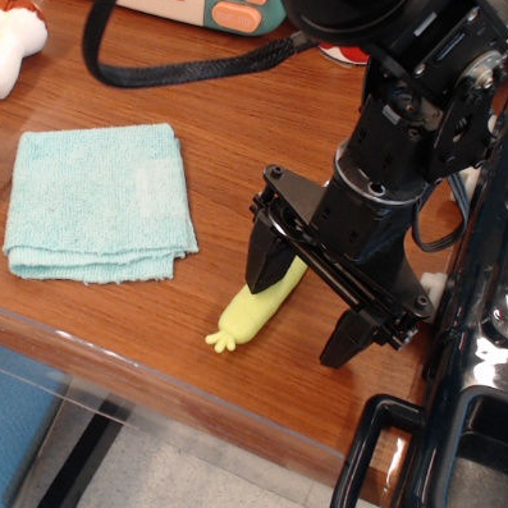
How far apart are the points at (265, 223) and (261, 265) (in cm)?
2.7
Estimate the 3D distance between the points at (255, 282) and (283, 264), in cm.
1.8
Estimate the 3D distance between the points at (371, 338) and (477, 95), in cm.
12.8
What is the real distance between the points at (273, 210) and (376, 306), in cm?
6.8
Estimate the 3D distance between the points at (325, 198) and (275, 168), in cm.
4.4
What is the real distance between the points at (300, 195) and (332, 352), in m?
0.078
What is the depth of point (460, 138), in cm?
29.4
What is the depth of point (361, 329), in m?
0.350
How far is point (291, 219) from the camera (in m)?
0.381
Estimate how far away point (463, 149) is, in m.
0.300
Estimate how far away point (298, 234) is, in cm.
37.6
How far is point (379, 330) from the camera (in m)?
0.350
